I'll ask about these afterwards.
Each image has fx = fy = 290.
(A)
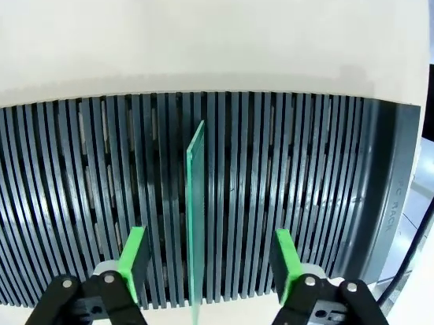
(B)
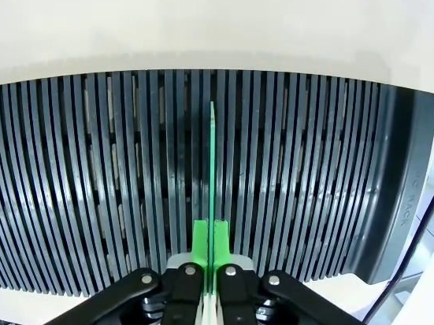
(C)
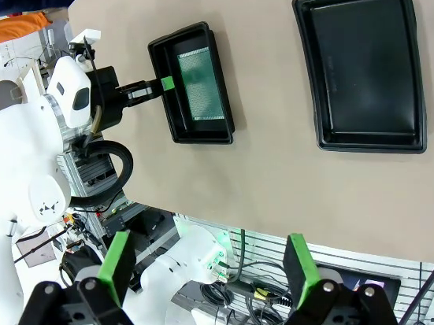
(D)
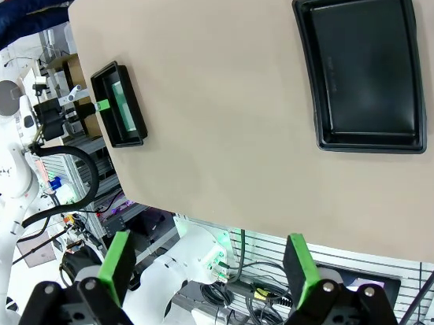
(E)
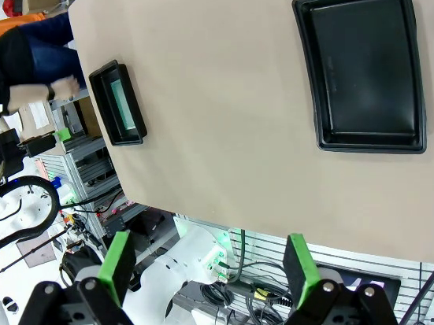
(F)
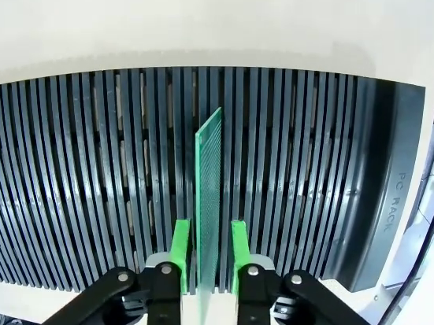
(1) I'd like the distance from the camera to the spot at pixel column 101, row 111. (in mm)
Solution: 163
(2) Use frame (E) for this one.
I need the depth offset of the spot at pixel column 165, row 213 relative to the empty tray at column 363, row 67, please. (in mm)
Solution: 2241
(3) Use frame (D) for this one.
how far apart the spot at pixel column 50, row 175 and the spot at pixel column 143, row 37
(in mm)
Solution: 1810
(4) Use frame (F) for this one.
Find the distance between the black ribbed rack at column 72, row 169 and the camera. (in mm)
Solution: 172
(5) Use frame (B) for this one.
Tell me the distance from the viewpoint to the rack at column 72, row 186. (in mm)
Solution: 176
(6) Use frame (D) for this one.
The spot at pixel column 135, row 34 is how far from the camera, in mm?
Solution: 504
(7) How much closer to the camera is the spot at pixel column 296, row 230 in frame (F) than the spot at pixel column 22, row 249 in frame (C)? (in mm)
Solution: 1869
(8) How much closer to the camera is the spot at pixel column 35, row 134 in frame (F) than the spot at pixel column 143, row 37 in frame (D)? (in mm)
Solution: 334
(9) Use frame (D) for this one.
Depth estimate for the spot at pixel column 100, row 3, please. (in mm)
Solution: 527
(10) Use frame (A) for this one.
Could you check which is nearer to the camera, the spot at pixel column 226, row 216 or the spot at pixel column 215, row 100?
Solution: spot at pixel column 215, row 100
